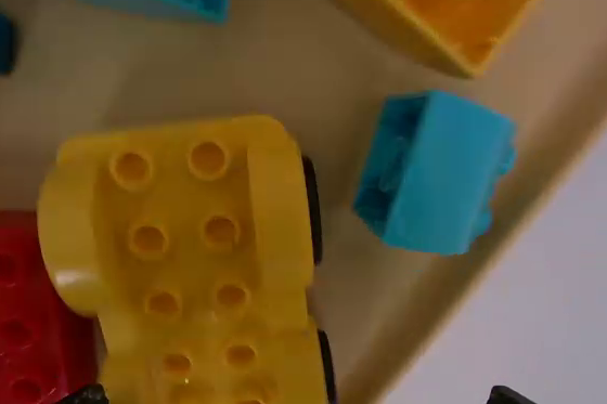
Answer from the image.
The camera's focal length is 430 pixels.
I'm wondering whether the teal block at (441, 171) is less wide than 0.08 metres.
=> yes
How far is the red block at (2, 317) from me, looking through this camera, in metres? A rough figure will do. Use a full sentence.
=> Looking through the camera, the red block at (2, 317) is about 0.10 metres away.
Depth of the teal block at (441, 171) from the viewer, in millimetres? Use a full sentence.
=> From where the picture was taken, the teal block at (441, 171) is about 87 millimetres away.
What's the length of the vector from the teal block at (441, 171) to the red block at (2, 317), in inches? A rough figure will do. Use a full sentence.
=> The estimated distance from the red block at (2, 317) to the teal block at (441, 171) is 4 inches.
